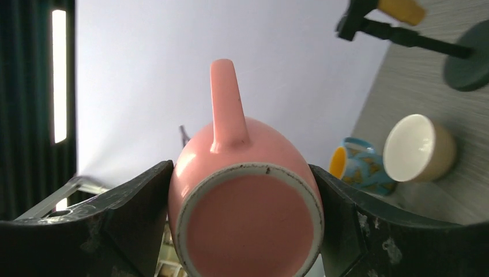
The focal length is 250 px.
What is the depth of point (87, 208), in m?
0.077
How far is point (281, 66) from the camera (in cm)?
77.5
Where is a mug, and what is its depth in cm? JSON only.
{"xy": [355, 164], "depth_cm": 50.9}
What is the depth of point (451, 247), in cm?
4.6
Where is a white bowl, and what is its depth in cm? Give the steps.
Location: (420, 148)
Opposite edges: (419, 114), (419, 181)
Size in the image = 181 - 114 = 67 px
Actual size ≈ 10.9 cm
Distance = focal length · actual size / size in the image = 250 · 10.9 / 67 = 40.7 cm
